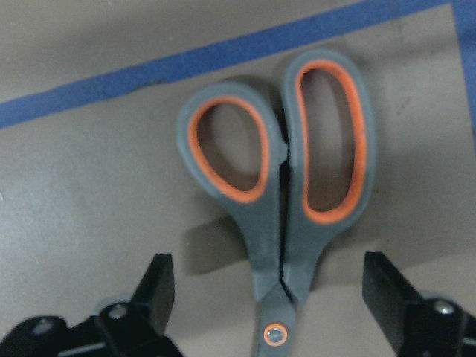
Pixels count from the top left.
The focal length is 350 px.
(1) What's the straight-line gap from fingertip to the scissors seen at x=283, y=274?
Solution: That's about 1.0 cm.
